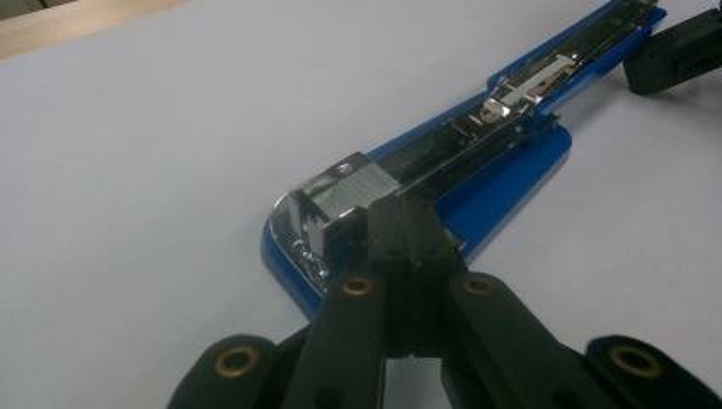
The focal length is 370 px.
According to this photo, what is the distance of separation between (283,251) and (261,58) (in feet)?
0.440

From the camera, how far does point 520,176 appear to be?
0.143m

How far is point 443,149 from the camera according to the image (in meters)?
0.123

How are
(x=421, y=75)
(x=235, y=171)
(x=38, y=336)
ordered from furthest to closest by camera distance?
1. (x=421, y=75)
2. (x=235, y=171)
3. (x=38, y=336)

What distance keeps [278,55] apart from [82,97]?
9.8cm

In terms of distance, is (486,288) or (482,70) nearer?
(486,288)

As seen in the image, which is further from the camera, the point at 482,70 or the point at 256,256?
the point at 482,70

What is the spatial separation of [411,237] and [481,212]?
0.061 metres

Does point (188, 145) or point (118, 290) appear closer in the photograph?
point (118, 290)

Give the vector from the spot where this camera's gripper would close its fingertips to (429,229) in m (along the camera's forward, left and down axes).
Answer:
(-0.030, -0.006, -0.002)

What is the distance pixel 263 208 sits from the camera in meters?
0.141

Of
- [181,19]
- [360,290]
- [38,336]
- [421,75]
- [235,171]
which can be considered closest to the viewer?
[360,290]

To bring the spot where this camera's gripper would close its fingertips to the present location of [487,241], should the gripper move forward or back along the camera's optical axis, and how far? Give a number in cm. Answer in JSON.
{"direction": "forward", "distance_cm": 2.2}

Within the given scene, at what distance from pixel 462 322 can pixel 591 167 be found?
0.441 ft

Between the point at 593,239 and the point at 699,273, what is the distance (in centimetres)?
3.6

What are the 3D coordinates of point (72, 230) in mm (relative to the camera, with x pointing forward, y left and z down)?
(132, 104, 9)

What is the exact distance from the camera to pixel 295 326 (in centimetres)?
11.4

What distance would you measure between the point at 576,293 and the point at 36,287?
0.178 m

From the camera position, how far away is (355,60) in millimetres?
206

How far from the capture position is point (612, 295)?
125 millimetres

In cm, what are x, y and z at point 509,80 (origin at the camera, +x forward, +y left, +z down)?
(14.6, -5.9, -4.9)

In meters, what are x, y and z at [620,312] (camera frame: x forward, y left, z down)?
(0.122, -0.086, 0.036)

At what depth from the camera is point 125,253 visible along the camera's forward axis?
0.418 feet

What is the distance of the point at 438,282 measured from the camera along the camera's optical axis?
0.075m

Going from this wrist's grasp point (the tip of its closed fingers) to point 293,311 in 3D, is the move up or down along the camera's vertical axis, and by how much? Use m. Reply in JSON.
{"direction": "down", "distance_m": 0.026}

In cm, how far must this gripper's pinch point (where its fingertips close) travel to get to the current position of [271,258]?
4.1

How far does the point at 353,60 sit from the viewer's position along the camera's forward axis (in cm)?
20.5
